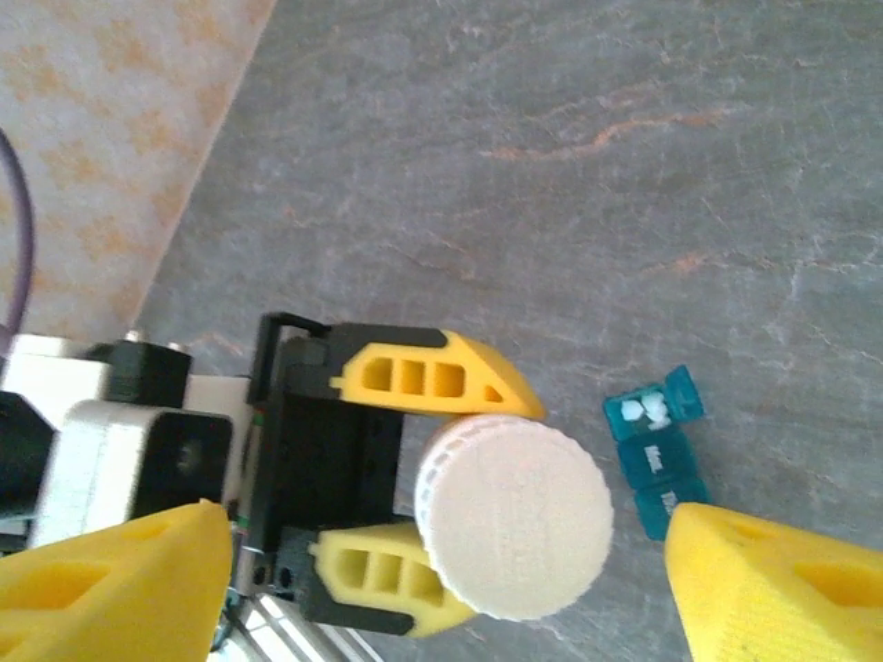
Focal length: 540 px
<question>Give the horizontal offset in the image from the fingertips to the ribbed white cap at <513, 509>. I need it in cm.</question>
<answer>1.4 to the right</answer>
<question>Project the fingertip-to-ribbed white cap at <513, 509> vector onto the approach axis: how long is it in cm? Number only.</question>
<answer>1.7</answer>
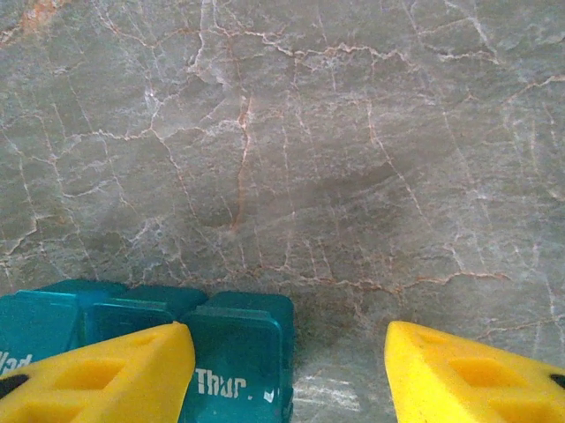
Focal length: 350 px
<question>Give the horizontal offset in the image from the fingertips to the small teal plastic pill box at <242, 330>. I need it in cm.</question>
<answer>1.2 to the left</answer>
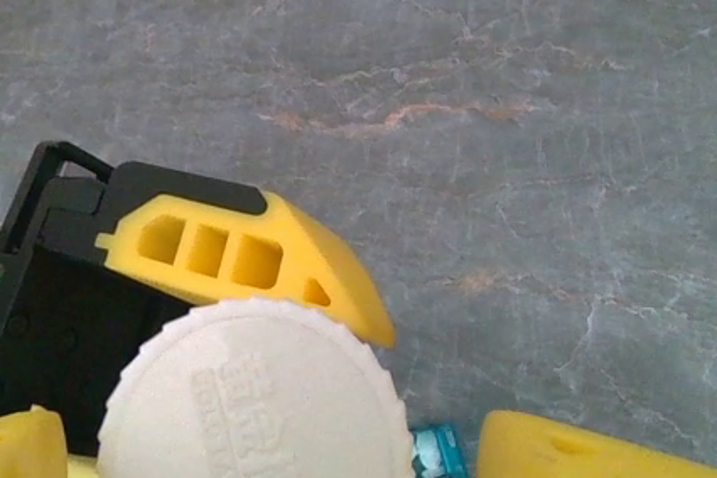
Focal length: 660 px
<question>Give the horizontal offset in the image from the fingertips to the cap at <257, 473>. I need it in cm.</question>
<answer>0.2 to the left</answer>
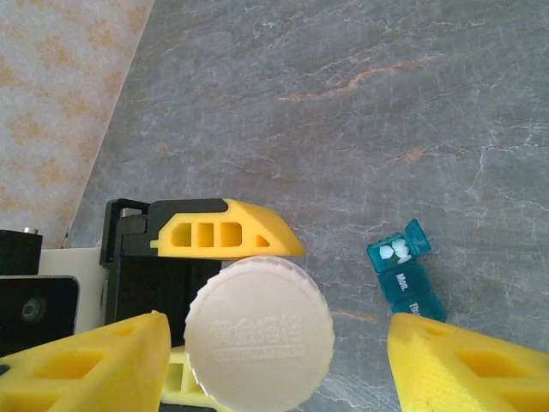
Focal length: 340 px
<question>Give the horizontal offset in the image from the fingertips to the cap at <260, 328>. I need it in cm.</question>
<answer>0.5 to the left</answer>
